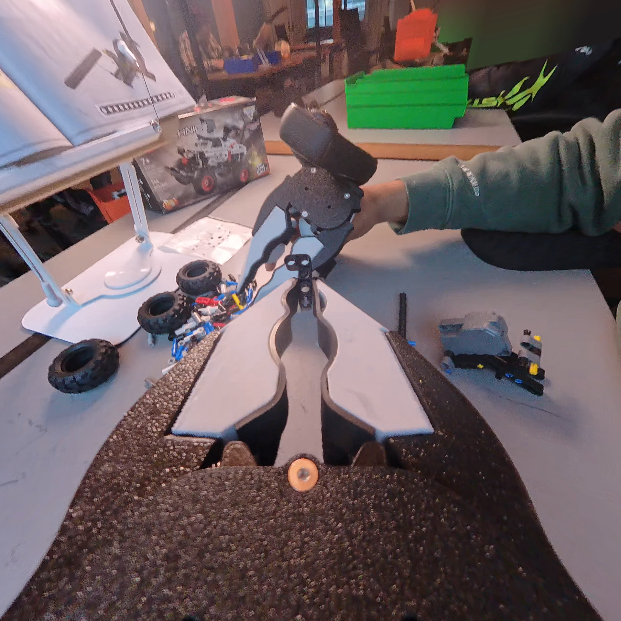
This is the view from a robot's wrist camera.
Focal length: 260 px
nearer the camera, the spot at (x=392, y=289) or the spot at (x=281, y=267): The spot at (x=281, y=267).
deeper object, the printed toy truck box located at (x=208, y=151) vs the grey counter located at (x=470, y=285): The printed toy truck box.
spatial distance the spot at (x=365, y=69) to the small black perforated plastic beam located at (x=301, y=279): 352.2 cm.
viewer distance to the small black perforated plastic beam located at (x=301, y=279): 14.1 cm.
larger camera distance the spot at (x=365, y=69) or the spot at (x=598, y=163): The spot at (x=365, y=69).
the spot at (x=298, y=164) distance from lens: 64.9 cm.
